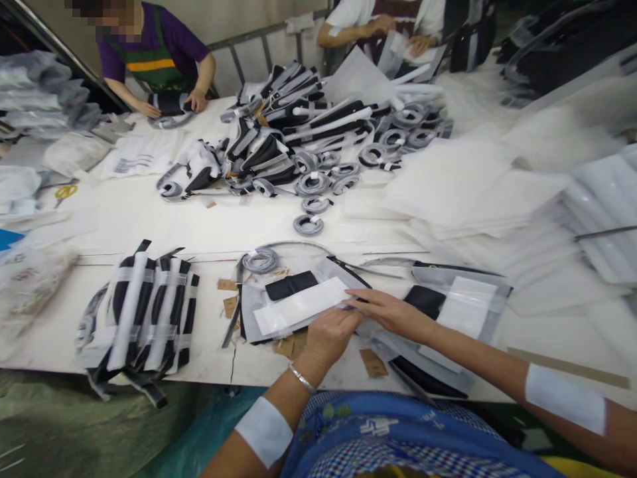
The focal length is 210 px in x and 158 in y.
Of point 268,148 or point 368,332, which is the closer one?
point 368,332

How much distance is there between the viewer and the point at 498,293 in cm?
48.8

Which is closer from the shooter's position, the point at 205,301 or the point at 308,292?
the point at 308,292

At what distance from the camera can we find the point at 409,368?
1.429ft

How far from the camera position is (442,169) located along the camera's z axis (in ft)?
1.932

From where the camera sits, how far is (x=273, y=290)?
497 millimetres

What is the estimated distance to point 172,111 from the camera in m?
1.040

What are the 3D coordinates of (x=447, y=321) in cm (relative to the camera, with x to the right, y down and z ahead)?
(25.4, 22.4, 47.3)

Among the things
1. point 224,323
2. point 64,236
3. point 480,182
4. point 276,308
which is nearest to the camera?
point 276,308

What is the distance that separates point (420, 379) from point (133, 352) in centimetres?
56.3

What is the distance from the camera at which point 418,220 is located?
0.580 meters

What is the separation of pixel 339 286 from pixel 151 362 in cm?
44.6

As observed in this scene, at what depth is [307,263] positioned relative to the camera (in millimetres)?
587

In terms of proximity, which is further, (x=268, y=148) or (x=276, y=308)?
(x=268, y=148)

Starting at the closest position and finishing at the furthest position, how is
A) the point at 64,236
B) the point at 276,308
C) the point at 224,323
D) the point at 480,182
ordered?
1. the point at 276,308
2. the point at 224,323
3. the point at 480,182
4. the point at 64,236

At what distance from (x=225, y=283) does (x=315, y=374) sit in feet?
1.219

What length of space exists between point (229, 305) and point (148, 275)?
22.9 cm

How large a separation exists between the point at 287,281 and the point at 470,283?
39.5cm

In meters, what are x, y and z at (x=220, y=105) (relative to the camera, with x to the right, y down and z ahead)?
(-0.528, -0.949, 1.028)

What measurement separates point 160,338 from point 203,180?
0.632m

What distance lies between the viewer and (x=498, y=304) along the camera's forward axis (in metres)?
0.483

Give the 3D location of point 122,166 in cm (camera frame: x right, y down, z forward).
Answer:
(-94.2, -46.2, 83.5)

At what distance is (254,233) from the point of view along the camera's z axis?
2.270ft
